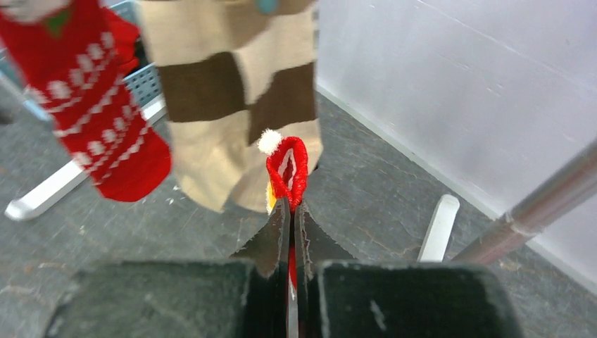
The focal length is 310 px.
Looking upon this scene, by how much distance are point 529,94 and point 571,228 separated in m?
0.23

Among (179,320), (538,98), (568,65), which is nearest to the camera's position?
(179,320)

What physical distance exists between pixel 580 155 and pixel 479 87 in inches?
12.19

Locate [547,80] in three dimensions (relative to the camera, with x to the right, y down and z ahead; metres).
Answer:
(0.315, -0.112, 0.379)

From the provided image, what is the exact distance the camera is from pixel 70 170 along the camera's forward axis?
47.6 cm

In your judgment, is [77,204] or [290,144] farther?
[77,204]

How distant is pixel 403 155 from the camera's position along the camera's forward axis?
575mm

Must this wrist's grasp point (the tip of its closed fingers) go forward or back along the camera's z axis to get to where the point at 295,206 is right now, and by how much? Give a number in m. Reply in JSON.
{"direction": "back", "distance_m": 0.020}

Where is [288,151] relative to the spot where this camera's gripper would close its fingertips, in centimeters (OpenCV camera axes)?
(-0.3, -2.7, 2.2)

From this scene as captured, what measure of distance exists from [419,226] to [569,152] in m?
0.22

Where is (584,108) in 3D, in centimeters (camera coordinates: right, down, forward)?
(35.1, -7.6, 36.9)

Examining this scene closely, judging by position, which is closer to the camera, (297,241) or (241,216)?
(297,241)

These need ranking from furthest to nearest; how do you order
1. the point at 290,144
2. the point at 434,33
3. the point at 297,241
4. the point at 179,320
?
the point at 434,33, the point at 290,144, the point at 297,241, the point at 179,320

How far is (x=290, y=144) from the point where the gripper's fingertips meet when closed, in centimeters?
3.6

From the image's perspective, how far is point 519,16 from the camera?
365 mm

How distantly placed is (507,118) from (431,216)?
0.19 m

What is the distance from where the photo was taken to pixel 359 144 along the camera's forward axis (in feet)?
1.91

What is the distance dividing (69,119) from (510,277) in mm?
585

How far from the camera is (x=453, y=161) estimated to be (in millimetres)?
542

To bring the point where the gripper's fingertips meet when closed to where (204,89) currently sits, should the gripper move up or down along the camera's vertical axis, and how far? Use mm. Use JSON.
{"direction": "up", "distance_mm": 80}

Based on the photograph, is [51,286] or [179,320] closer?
[179,320]

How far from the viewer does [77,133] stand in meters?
0.24

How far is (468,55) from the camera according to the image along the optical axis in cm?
42.8

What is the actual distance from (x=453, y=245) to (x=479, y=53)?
11.35 inches

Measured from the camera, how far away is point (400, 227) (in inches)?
19.33

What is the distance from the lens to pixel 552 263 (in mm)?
479

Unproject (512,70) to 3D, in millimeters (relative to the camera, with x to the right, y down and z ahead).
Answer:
(285, -132, 400)
